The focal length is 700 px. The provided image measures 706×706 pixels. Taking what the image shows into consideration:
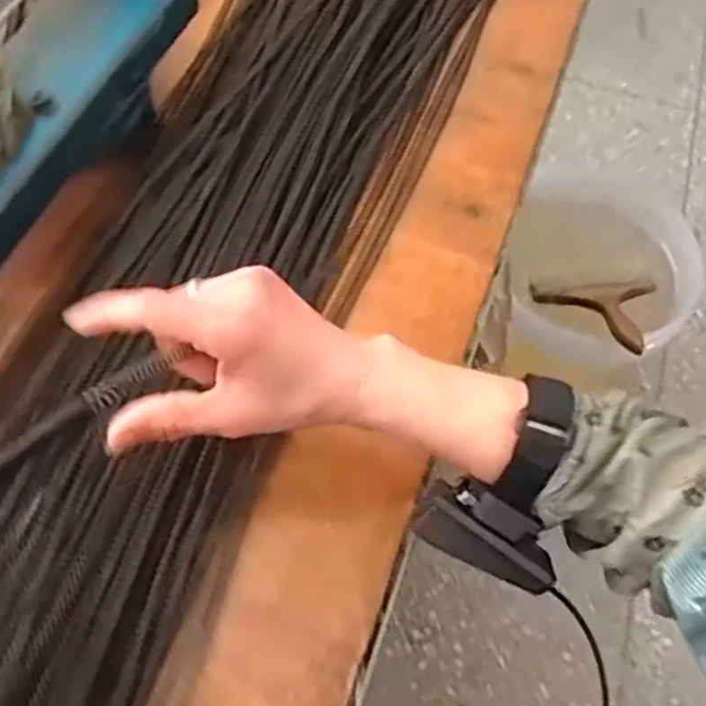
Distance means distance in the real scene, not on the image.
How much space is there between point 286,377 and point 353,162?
26.1 centimetres

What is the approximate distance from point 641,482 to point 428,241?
0.25m

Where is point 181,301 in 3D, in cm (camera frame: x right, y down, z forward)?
(-7.9, -2.4, 31.4)

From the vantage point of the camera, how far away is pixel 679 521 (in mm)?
324

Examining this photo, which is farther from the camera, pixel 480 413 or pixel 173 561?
pixel 173 561

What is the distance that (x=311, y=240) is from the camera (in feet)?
1.60

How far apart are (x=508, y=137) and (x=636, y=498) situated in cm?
33.6

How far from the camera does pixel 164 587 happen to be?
14.89 inches

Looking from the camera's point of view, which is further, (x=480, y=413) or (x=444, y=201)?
(x=444, y=201)

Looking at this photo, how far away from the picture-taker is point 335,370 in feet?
1.11

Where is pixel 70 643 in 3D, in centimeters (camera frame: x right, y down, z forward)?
(-14.4, 14.7, 34.9)

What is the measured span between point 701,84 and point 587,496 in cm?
160.4

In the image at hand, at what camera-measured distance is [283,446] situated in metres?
0.43

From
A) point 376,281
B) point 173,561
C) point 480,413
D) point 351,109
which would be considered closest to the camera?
point 480,413

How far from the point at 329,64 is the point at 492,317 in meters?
0.46

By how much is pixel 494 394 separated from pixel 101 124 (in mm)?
312

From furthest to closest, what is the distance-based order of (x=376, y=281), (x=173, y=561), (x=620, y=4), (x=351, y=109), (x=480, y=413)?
(x=620, y=4) > (x=351, y=109) > (x=376, y=281) > (x=173, y=561) > (x=480, y=413)

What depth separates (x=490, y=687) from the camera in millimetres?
1003

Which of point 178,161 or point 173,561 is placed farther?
point 178,161

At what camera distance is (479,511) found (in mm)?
353

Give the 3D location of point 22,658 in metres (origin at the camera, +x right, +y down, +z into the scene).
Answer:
(-0.164, 0.151, 0.339)

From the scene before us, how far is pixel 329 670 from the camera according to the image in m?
0.38

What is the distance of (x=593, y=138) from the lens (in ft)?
5.18
